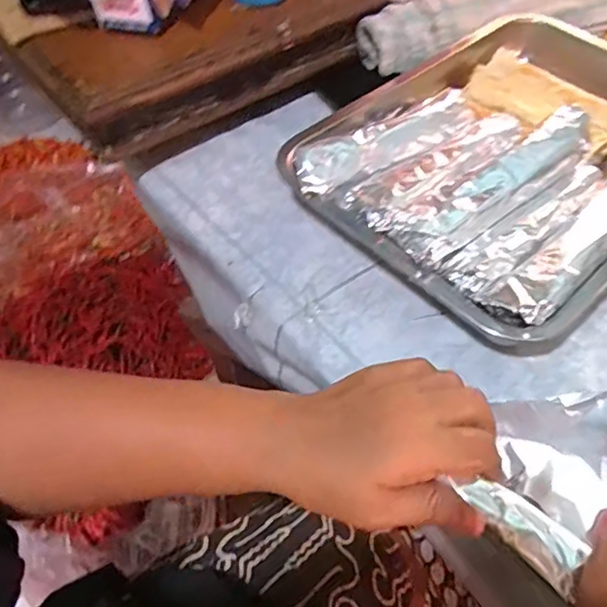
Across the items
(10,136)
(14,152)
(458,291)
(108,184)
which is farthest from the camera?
(10,136)

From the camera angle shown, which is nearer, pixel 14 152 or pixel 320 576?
pixel 320 576

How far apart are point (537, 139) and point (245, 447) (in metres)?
0.29

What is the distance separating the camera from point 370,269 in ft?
1.45

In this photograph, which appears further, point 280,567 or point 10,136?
point 10,136

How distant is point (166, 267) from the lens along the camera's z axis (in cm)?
144.9

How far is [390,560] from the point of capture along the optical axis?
46.2 cm

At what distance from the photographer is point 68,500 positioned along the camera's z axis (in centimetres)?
31.4

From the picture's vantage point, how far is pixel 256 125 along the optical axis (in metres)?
0.56

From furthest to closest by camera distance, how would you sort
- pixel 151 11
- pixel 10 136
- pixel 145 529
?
pixel 10 136
pixel 145 529
pixel 151 11

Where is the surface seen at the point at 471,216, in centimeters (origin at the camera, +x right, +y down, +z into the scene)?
(11.1, -5.7, 37.5)

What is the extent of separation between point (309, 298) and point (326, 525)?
194 mm

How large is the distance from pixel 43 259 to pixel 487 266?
1.24m

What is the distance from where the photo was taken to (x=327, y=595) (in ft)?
1.41

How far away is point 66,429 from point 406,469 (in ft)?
0.58

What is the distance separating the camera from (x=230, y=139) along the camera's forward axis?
0.55 m

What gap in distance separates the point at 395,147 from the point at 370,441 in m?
0.25

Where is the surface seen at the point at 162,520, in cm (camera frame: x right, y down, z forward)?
(-17.3, 27.0, 72.7)

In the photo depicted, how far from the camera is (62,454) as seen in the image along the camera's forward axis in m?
0.31

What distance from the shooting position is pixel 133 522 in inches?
29.63

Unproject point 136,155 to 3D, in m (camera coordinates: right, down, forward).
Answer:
(-0.141, -0.126, 0.512)

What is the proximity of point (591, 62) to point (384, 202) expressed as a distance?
1.074 ft

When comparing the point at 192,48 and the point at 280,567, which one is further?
the point at 192,48
